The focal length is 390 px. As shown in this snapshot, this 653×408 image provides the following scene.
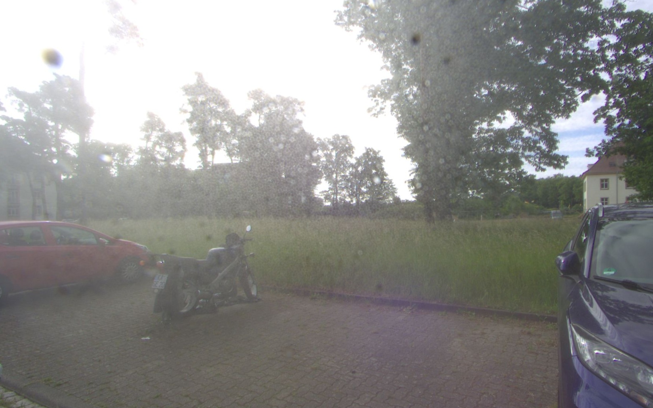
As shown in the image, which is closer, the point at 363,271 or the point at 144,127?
the point at 363,271

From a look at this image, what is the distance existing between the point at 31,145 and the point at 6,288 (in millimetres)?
80759

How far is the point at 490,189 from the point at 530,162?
4.46 m

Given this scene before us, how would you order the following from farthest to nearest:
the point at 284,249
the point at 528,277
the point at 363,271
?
1. the point at 284,249
2. the point at 363,271
3. the point at 528,277

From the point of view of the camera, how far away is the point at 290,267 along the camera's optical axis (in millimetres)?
8115

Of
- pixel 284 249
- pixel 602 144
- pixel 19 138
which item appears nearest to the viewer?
pixel 284 249

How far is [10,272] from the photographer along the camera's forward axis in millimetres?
7179

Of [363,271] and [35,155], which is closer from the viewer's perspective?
[363,271]

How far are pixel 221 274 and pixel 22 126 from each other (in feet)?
286

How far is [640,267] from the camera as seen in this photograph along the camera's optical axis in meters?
3.29

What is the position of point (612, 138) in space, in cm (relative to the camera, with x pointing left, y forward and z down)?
(-3387, 4446, -749)

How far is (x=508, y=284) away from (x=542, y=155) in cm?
2269

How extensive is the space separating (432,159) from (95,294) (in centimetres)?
1727

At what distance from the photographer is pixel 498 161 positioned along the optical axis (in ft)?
78.8

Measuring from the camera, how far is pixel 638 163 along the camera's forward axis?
1700 inches

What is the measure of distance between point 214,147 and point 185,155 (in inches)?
920

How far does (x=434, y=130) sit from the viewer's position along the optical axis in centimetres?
2032

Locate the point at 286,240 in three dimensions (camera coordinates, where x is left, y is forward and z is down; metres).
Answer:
(0.86, 8.58, 0.78)

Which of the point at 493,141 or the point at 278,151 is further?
the point at 278,151

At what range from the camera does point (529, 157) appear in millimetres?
26380

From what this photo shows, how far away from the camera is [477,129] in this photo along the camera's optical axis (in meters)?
28.9

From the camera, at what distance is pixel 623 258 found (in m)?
3.18

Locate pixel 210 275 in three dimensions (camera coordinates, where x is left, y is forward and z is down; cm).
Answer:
(177, 601, 105)
